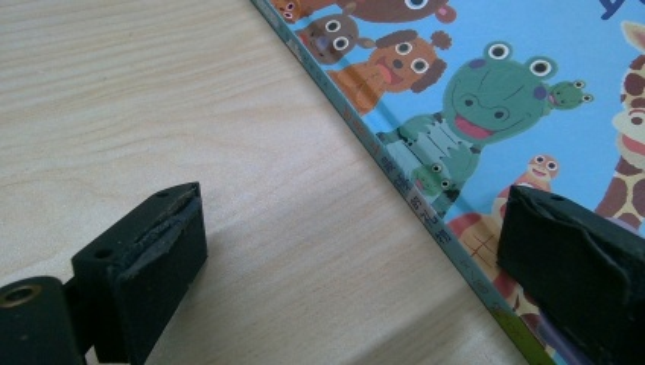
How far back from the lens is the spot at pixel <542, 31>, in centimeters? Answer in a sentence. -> The camera is separated from the spot at pixel <542, 31> by 12.6 cm.
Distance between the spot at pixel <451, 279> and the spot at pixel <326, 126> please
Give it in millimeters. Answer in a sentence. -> distance from the spot at pixel <451, 279> to the spot at pixel <326, 126> is roughly 70 mm
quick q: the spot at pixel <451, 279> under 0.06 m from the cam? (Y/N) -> N
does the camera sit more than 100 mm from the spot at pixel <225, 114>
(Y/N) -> Y
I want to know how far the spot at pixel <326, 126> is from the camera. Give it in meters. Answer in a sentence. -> Seen from the camera, the spot at pixel <326, 126> lies at a depth of 0.129 m.
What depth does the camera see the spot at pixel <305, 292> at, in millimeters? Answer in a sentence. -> The spot at pixel <305, 292> lies at roughly 97 mm from the camera.
